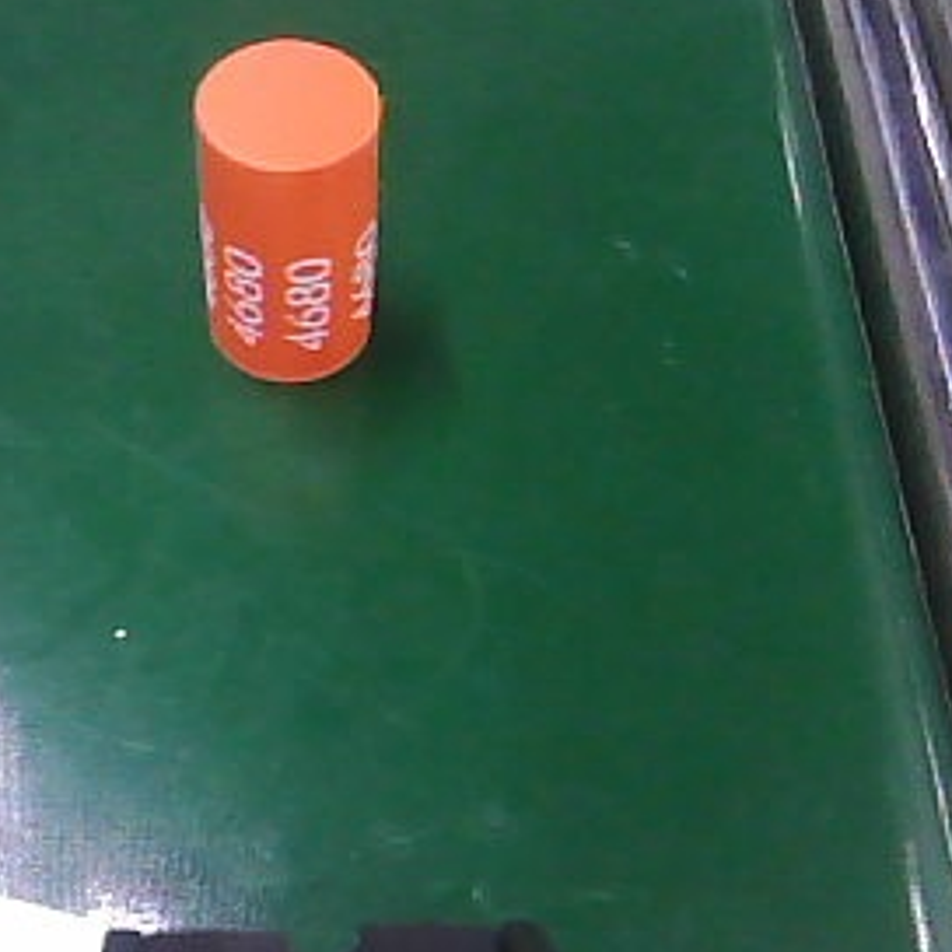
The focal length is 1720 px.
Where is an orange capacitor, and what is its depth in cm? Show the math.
Position in the image: (288, 106)
Edges: (287, 40), (287, 379)
Apparent size = 379 − 40 = 339 px
Real size ≈ 8.6 cm
Distance from the camera = focal length × real size ÷ apparent size = 1720 × 8.6 ÷ 339 = 43.6 cm
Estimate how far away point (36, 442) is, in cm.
45.0
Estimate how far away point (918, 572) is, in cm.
43.6
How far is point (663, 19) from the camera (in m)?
0.543
